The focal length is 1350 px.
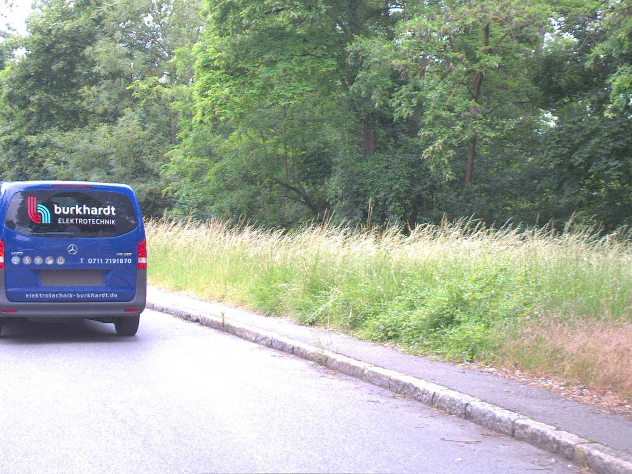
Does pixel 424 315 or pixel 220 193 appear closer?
pixel 424 315

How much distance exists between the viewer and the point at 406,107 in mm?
28152

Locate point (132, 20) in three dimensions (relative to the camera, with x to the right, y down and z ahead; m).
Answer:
(-6.14, -7.18, 45.16)

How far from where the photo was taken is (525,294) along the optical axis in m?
14.2

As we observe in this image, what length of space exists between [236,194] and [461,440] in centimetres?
2670

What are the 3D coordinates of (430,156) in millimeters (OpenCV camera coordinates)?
(2636, -1832, 31113)

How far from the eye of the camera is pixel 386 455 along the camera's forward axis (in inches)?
347

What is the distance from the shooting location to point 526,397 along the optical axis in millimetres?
10978

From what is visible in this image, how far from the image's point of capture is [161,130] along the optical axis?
141 feet

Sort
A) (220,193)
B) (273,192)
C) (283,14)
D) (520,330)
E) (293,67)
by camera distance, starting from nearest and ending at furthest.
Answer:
(520,330), (293,67), (283,14), (220,193), (273,192)

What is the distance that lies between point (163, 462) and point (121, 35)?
38.7 meters

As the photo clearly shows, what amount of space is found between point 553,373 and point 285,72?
63.8ft

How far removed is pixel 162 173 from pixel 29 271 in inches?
1112

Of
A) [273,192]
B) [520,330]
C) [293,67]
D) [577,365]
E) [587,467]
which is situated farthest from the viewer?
[273,192]

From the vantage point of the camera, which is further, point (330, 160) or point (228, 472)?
point (330, 160)

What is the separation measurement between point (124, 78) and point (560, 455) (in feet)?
135

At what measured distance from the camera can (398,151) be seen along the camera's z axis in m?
32.1

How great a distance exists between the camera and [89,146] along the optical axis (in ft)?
144

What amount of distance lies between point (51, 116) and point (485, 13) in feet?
77.8

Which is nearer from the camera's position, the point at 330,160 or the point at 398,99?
the point at 398,99

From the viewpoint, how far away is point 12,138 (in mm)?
58327

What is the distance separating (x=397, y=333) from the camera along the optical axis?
1538cm

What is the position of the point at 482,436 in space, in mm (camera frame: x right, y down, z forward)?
(1172, 1397, 9578)
